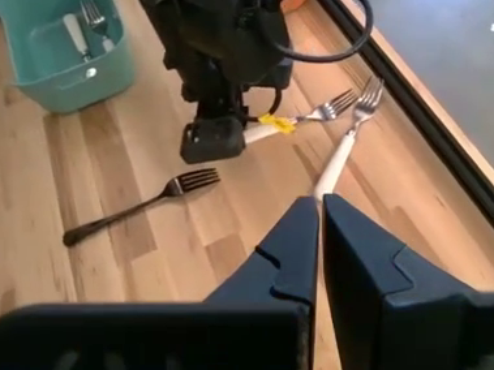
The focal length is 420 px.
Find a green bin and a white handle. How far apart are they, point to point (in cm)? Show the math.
Green bin: pixel (65, 81), depth ≈ 48.0 cm
White handle: pixel (329, 179), depth ≈ 46.4 cm
Difference across the image ≈ 31.8 cm
Depth difference = 48.0 - 46.4 = 1.6 cm
Distance = √(difference across the image² + depth difference²) = √(31.8² + 1.6²) = 31.8 cm
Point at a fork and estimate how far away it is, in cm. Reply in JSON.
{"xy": [198, 179], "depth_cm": 47.3}
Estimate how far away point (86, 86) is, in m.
0.504
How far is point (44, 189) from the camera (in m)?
0.480
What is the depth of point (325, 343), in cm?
38.2
